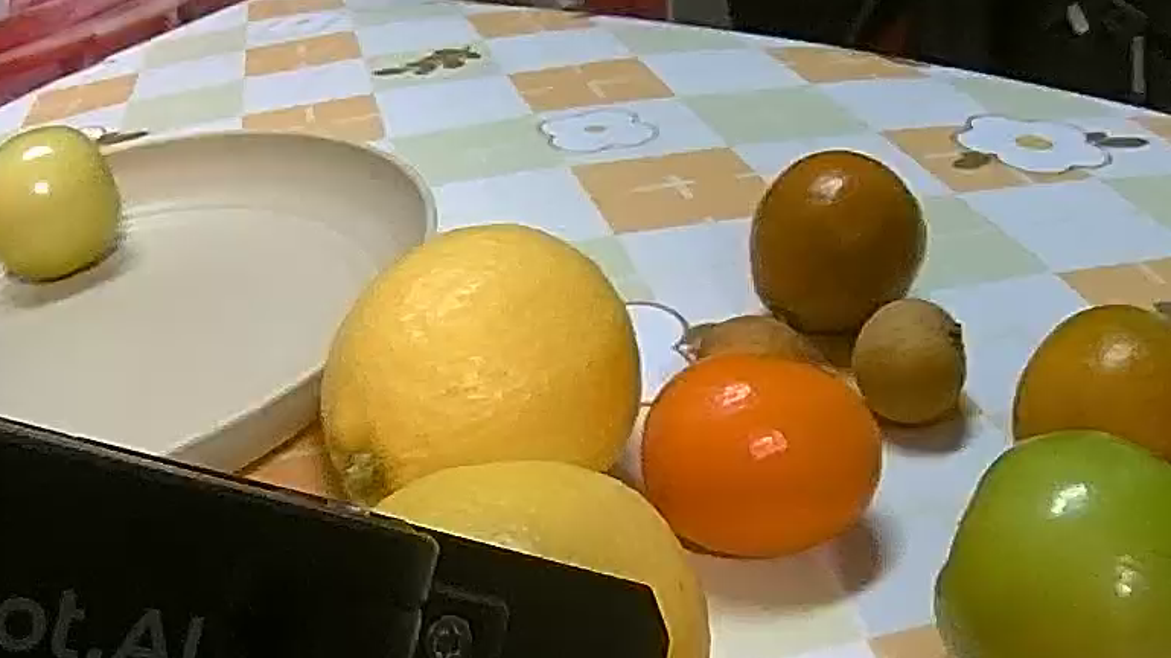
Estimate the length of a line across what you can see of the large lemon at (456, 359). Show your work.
True size ≈ 5.7 cm
Endpoints: (324, 379), (633, 334)
Size in pixels = sqrt((633 - 324)^2 + (379 - 334)^2) = 312 px
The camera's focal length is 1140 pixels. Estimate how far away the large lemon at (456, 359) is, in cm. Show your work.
Distance from the camera = focal length * true size / size in pixels = 1140 * 5.7 / 312 = 20.8 cm
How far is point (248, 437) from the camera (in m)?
0.22
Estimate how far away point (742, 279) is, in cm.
29.5
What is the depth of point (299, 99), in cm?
45.4
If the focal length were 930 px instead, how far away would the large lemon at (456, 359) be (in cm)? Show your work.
Distance from the camera = focal length * true size / size in pixels = 930 * 5.7 / 312 = 17.0 cm
